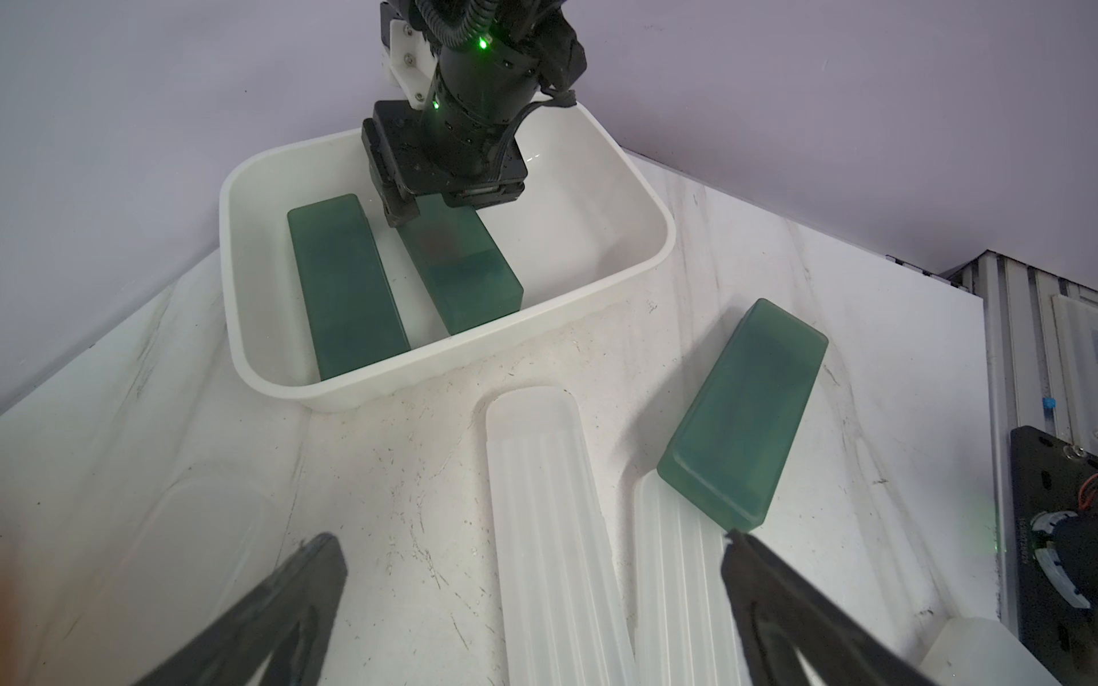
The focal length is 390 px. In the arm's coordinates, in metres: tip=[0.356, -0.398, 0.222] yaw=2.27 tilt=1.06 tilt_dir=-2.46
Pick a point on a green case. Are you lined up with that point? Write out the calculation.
Green case: pixel (722, 463)
Where the gripper would land if lowered vertically: (532, 591)
Offset right in the image ≈ 0.128 m
Offset up in the image ≈ 0.069 m
Image right, in the arm's axes = (cos(yaw), sin(yaw)) = (cos(2.27), sin(2.27)) = (-0.644, 0.765)
Image up, in the arm's axes = (-sin(yaw), cos(yaw)) = (-0.765, -0.644)
Move = offset right · image right + offset up · image up = 0.128 · (-0.644, 0.765) + 0.069 · (-0.765, -0.644) = (-0.135, 0.053) m
Target = tip + move = (0.356, -0.398) + (-0.135, 0.053) = (0.221, -0.345) m
Distance to move = √((-0.135)² + 0.053²) = 0.145 m
Lined up (within 0.02 m)? 0.145 ≥ 0.02, so no
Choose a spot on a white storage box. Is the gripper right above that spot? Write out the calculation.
White storage box: pixel (585, 232)
Where the gripper would land if lowered vertically: (532, 591)
Offset right in the image ≈ 0.054 m
Offset up in the image ≈ 0.314 m
Image right, in the arm's axes = (cos(yaw), sin(yaw)) = (cos(2.27), sin(2.27)) = (-0.644, 0.765)
Image up, in the arm's axes = (-sin(yaw), cos(yaw)) = (-0.765, -0.644)
Move = offset right · image right + offset up · image up = 0.054 · (-0.644, 0.765) + 0.314 · (-0.765, -0.644) = (-0.275, -0.161) m
Target = tip + move = (0.356, -0.398) + (-0.275, -0.161) = (0.081, -0.559) m
Distance to move = √((-0.275)² + (-0.161)²) = 0.319 m
Lined up (within 0.02 m)? 0.319 ≥ 0.02, so no
